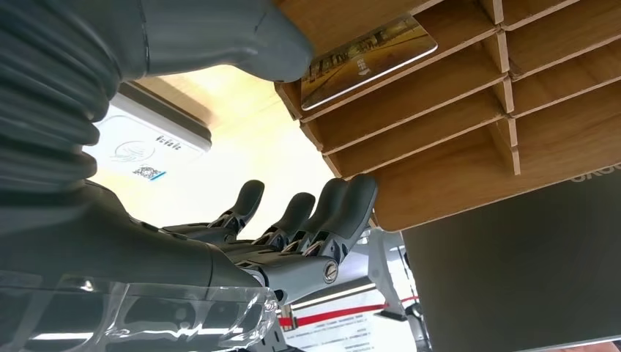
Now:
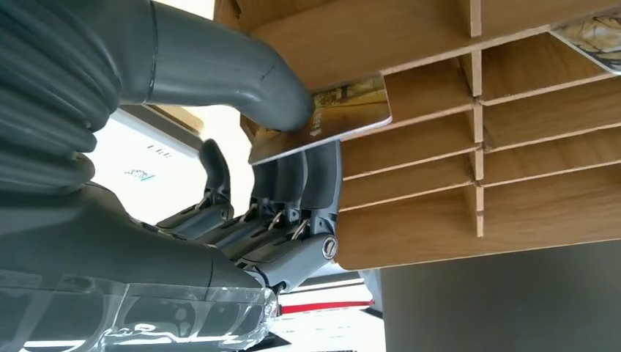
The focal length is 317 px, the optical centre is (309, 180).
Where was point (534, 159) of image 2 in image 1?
[561, 84]
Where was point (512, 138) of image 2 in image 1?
[540, 61]
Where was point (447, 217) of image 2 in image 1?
[476, 166]
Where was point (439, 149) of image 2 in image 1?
[466, 84]
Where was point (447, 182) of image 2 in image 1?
[477, 121]
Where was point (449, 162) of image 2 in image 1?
[476, 101]
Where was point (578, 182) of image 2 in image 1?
[603, 109]
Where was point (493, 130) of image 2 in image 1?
[517, 58]
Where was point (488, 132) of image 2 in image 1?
[512, 61]
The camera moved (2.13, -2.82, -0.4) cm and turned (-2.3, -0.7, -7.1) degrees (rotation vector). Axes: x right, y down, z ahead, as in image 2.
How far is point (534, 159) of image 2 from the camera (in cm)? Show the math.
Same point in image 1: (561, 84)
Lens distortion: small
With the camera's turn undone = (561, 84) rotated by (2.3, 0.7, 7.1) degrees = (581, 102)
Parallax in y = 102 − 159 = -57 px
Pixels from centre = 102 − 180 = -78 px
Depth = (focal length × move down − pixels from centre × move ahead) / parallax = (317 × (-2.82) − (-78) × (-0.4)) / (-57) = (-893.94 − 31.2) / (-57) = -925.14 / (-57) = 16.2 cm
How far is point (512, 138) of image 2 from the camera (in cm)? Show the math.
Same point in image 1: (540, 61)
Lens distortion: small
With the camera's turn undone = (540, 61) rotated by (2.3, 0.7, 7.1) degrees = (563, 76)
Parallax in y = 76 − 138 = -62 px
Pixels from centre = 76 − 180 = -104 px
Depth = (focal length × move down − pixels from centre × move ahead) / parallax = (317 × (-2.82) − (-104) × (-0.4)) / (-62) = (-893.94 − 41.6) / (-62) = -935.54 / (-62) = 15.1 cm
